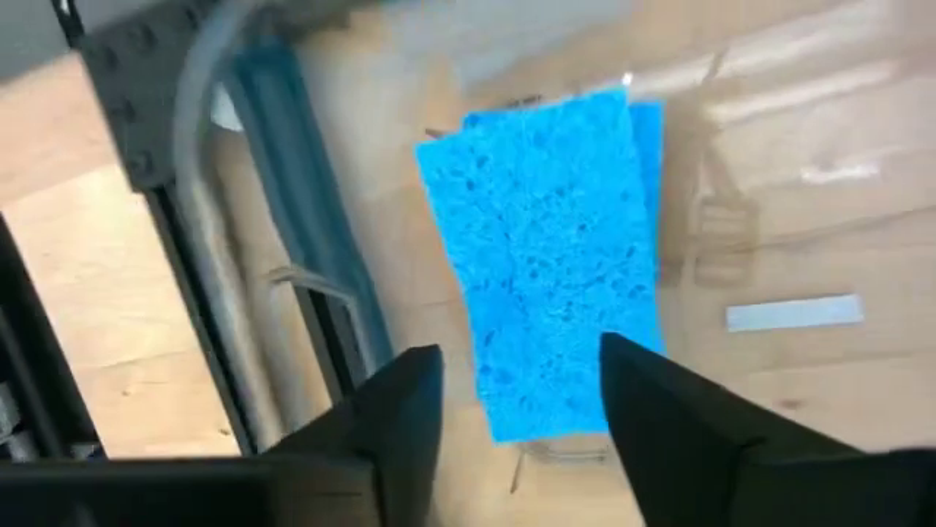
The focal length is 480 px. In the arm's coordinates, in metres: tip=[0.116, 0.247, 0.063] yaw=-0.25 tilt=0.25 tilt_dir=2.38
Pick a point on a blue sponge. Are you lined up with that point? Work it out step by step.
Blue sponge: at (549, 256)
Spot straight below the gripper: (532, 302)
Offset right in the image: about 0.005 m
Offset up in the image: about 0.015 m
Image right, in the arm's axes = (cos(yaw), sin(yaw)) = (cos(-0.25), sin(-0.25)) = (0.969, -0.247)
Image up, in the arm's axes = (-sin(yaw), cos(yaw)) = (0.247, 0.969)
Move = offset right * image right + offset up * image up = 0.005 * (0.969, -0.247) + 0.015 * (0.247, 0.969) = (0.009, 0.013) m
Target = tip + move = (0.116, 0.247) + (0.009, 0.013) = (0.125, 0.260) m
Distance to move = sqrt(0.009^2 + 0.013^2) = 0.016 m
Lined up (within 0.02 m)? 0.016 < 0.02, so yes
